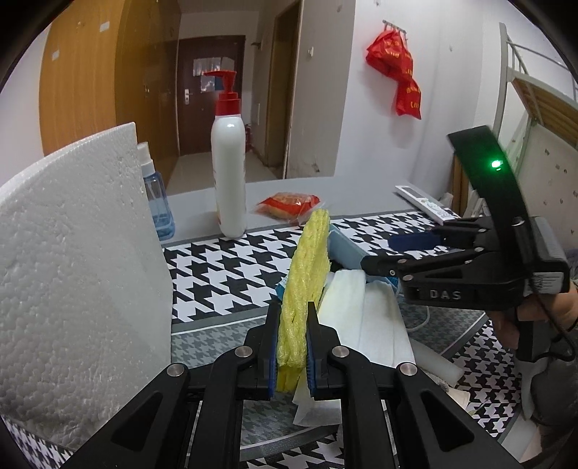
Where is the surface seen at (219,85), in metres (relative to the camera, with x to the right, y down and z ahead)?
(-1.095, -2.540, 2.591)

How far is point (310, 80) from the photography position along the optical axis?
129.4 centimetres

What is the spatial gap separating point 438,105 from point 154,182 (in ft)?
6.35

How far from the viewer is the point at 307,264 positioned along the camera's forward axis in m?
0.12

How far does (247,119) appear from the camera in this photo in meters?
3.12

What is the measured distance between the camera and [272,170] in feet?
8.46

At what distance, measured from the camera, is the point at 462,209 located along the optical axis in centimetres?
174.7

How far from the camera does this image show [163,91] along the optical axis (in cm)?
172.8

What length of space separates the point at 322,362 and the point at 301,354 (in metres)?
0.01

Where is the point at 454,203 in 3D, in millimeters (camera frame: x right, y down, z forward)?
(1647, -474, 1751)

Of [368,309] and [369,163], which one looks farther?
[369,163]

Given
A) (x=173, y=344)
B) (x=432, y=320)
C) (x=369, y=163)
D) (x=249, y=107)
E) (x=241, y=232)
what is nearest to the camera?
(x=173, y=344)

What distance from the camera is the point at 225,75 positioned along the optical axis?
0.17m

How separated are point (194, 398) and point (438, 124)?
2050 millimetres

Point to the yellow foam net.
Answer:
[305, 285]

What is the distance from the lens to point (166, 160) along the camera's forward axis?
213.0 centimetres

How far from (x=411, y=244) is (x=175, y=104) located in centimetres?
370.3

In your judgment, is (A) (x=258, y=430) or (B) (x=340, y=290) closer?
(A) (x=258, y=430)
